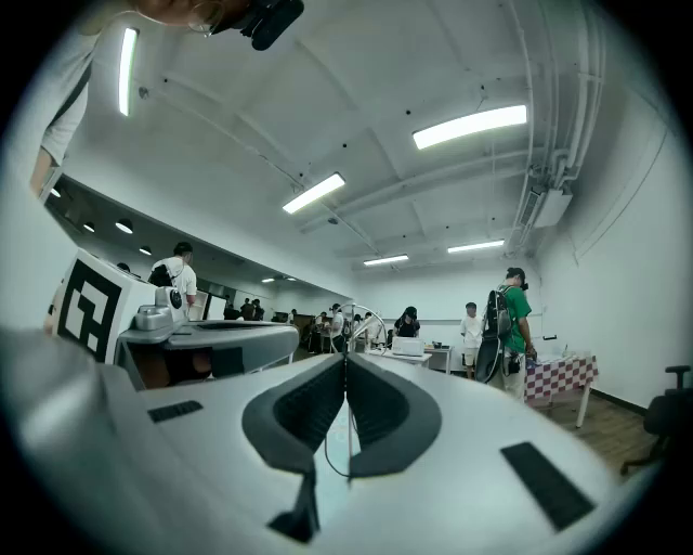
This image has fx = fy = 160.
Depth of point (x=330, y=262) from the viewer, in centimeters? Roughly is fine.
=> roughly 479 centimeters
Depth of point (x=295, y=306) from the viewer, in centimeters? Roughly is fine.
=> roughly 505 centimeters
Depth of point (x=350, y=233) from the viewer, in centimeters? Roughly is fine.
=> roughly 407 centimeters
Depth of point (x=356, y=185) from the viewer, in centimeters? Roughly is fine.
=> roughly 289 centimeters
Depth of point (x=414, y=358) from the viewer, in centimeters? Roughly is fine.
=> roughly 191 centimeters
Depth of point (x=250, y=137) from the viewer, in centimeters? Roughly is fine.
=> roughly 205 centimeters
